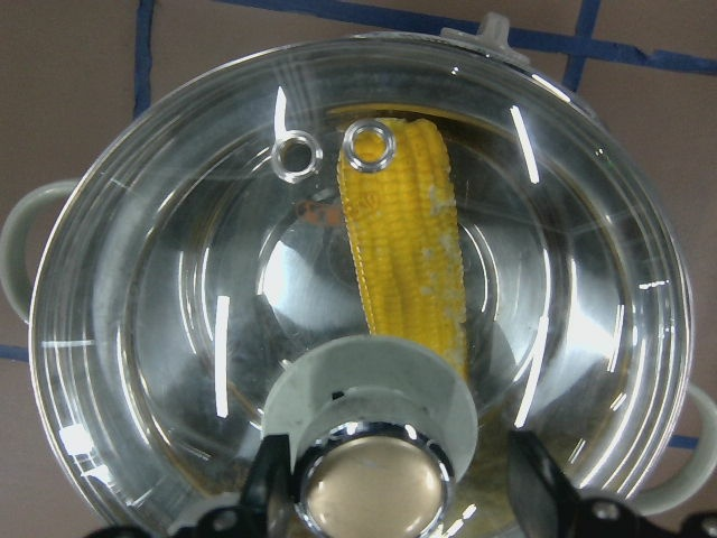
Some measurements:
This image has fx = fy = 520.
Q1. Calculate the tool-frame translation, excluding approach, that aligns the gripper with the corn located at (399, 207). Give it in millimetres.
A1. Shift 4mm right and 76mm up.

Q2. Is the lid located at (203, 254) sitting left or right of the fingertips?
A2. Confirmed: left.

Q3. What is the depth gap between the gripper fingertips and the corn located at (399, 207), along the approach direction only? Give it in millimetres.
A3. Something like 67mm.

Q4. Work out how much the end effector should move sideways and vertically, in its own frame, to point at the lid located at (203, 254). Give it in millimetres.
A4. It's 81mm left and 56mm up.

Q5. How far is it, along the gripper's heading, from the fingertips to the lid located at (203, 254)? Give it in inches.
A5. The lid located at (203, 254): 3.0in.

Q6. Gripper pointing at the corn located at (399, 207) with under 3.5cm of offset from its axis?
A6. no

